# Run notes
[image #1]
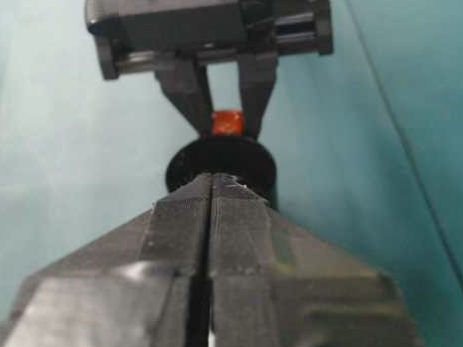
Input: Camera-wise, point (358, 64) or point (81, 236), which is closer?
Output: point (81, 236)
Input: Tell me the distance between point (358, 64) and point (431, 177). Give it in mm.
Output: 149mm
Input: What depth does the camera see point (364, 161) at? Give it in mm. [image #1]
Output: 482mm
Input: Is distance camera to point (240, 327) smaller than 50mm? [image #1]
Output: no
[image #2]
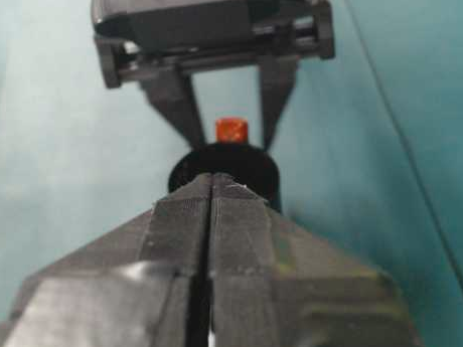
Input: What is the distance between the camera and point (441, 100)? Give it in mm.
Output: 523mm
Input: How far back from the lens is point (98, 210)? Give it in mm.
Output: 477mm
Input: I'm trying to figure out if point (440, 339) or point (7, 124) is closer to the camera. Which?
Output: point (440, 339)
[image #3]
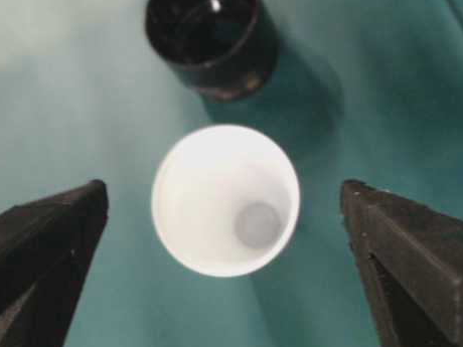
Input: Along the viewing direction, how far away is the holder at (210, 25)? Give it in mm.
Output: 423mm
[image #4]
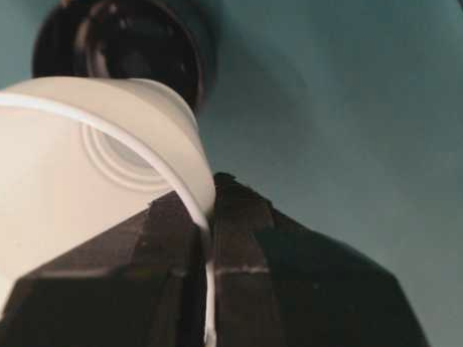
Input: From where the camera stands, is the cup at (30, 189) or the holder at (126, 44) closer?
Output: the cup
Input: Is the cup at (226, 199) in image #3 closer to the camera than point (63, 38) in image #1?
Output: yes
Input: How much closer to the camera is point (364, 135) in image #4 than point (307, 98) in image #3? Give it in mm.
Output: 80mm
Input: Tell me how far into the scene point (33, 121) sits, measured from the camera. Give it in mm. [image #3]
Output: 457mm
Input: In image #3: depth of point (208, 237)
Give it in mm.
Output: 366mm
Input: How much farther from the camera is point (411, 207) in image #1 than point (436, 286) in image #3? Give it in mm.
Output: 371mm
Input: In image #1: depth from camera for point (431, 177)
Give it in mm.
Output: 463mm
